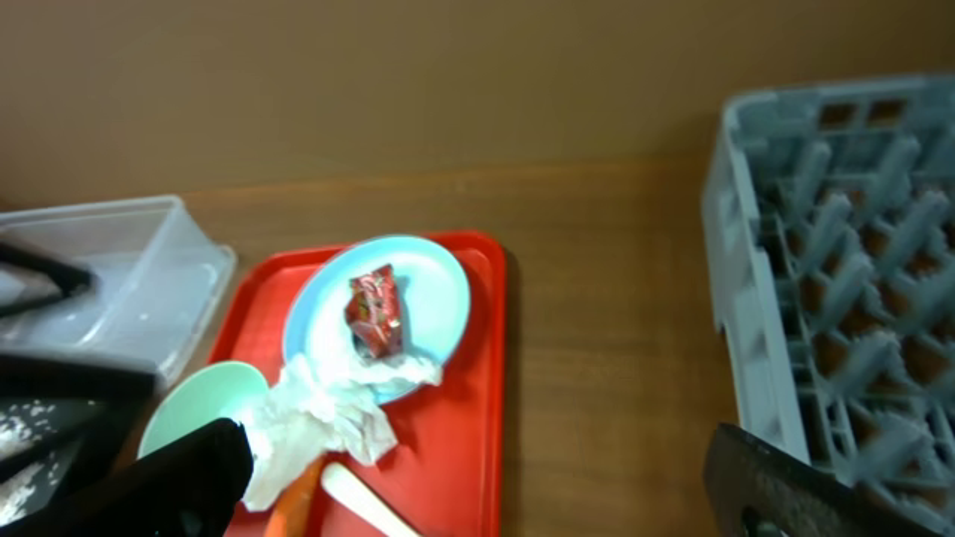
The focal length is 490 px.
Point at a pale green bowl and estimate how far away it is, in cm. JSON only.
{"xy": [211, 396], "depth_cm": 42.9}
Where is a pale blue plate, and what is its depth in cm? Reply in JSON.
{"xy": [429, 273], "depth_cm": 47.7}
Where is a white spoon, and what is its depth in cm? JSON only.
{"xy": [343, 485], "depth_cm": 37.0}
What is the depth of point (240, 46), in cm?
48.6
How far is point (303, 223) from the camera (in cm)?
59.0
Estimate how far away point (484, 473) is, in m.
0.358
